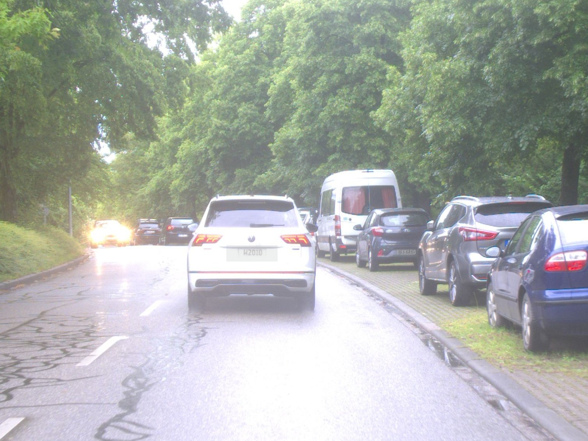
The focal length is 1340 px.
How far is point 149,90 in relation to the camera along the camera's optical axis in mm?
41568

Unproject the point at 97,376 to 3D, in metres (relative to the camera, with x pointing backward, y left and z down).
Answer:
(-11.54, 1.69, 1.34)

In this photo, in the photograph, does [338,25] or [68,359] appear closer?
[68,359]

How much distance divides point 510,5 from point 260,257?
11.8 m

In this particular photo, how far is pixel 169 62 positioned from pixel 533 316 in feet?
101

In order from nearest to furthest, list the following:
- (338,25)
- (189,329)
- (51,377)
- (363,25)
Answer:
1. (51,377)
2. (189,329)
3. (363,25)
4. (338,25)

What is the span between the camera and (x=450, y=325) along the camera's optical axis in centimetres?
1638

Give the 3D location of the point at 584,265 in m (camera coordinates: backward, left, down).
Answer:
(-12.42, -2.70, 0.41)

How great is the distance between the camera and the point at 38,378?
11.5 meters

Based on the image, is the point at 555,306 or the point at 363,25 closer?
the point at 555,306

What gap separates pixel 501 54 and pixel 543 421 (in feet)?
64.6

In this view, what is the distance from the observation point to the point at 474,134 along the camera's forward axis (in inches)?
1128

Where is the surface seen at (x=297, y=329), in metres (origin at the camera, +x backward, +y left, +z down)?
(-16.22, -0.05, 1.31)

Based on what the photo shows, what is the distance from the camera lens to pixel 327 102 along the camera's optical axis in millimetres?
61539

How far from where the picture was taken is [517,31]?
27.1 m

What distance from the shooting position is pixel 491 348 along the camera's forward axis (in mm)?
13473

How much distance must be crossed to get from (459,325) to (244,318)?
3040 millimetres

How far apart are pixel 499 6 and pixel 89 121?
915 inches

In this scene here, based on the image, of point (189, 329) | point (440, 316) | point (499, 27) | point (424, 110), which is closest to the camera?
point (189, 329)

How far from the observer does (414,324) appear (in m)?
16.7

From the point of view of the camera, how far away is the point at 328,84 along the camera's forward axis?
200 ft

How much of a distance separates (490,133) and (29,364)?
674 inches
